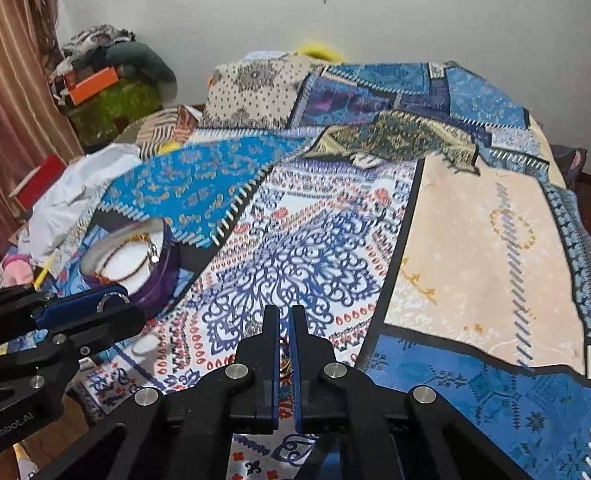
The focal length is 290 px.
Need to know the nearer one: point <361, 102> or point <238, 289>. point <238, 289>
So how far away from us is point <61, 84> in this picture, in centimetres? 109.5cm
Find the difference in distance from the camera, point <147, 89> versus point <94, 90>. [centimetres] 33.4cm
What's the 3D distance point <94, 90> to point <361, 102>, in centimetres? 138.8cm
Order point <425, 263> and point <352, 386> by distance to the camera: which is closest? point <352, 386>
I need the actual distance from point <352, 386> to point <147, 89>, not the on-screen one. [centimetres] 188.9cm
